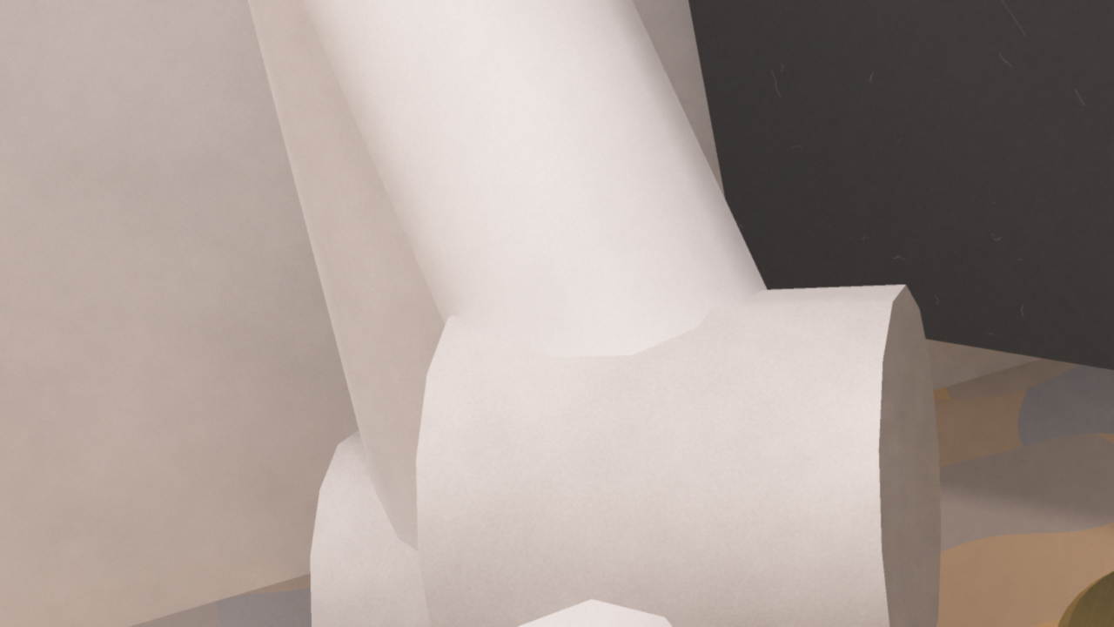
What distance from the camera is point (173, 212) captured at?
98.6 cm

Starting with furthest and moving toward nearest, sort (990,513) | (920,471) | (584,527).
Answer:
1. (990,513)
2. (920,471)
3. (584,527)

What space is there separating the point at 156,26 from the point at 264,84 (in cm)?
4.3

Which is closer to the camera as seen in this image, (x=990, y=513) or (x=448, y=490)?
(x=448, y=490)

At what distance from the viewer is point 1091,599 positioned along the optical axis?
0.83m

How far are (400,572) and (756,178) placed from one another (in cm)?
19.6

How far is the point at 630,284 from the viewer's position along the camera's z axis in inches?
26.58

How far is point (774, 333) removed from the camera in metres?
0.67

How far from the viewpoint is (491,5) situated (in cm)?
69.1

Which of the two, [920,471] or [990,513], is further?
[990,513]

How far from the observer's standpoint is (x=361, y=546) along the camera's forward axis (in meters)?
0.88

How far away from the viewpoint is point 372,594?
0.88 metres

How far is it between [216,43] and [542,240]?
306mm

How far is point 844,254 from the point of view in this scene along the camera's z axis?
97.3 centimetres

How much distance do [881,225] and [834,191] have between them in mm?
19

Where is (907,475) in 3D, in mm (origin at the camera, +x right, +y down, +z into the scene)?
(83, 39, 681)

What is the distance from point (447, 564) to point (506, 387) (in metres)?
0.04

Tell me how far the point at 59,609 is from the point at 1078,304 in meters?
0.40

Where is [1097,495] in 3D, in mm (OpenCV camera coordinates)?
(196, 66, 1036)

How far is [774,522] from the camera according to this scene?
0.65m

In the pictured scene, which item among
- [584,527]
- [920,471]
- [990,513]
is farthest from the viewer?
[990,513]

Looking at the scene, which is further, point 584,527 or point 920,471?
point 920,471

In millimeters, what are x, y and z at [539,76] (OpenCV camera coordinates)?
(-4, -57, 687)
